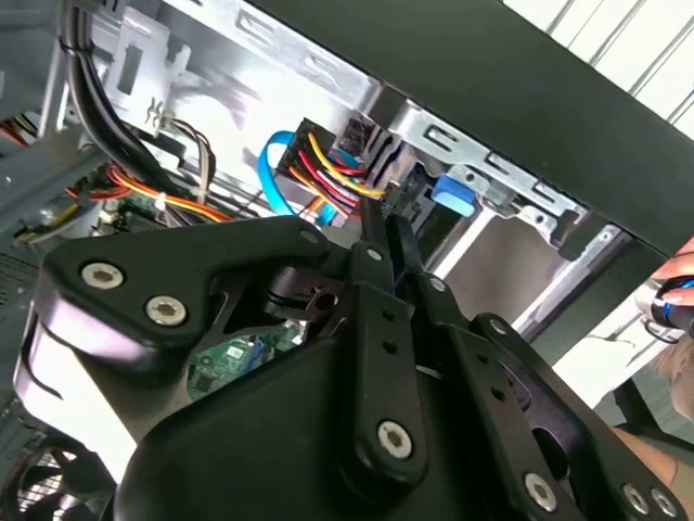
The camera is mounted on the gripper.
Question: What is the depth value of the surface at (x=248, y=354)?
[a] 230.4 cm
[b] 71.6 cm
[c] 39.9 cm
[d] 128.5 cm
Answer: [c]

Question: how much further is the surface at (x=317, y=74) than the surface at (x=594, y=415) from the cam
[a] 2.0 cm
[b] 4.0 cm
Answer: [b]

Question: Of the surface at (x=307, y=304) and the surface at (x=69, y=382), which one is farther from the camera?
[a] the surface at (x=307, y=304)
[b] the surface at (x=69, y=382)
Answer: [a]

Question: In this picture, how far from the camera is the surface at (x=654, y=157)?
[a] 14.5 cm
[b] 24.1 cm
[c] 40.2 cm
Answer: [a]

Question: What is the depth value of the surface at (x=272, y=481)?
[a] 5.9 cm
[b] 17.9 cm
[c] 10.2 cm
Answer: [a]

